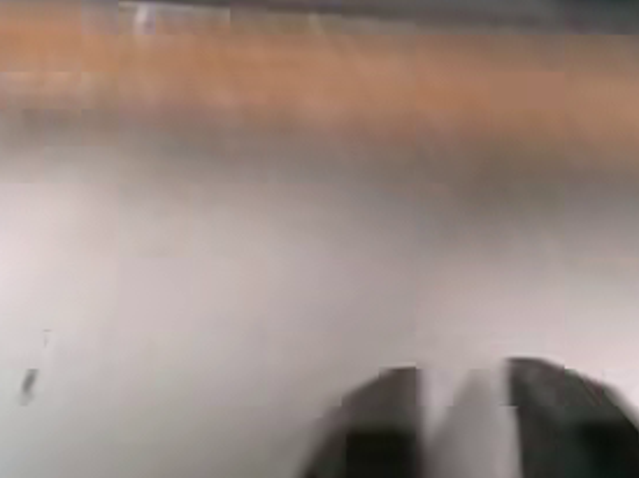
Please tell me the depth of the spot at x=22, y=351 as seen from the camera. [centimetres] Number only.
11.4

Checking: how far is the spot at x=108, y=293 from my camera right now in centimetres? Number only.
11.4

Taking depth into account, what's the distance between the spot at x=242, y=228 and the spot at x=426, y=221 in centimetres? Number only.
2.2

Estimate the real-world distance between the spot at x=24, y=198 and the spot at x=228, y=360. [centimetres] Number only.
3.3

If I'm looking through this camera, how far away is the spot at x=228, y=360 in centimetres? Number only.
10.9

I'd like the distance from the camera to the spot at x=426, y=221. [centimetres] Number only.
10.7

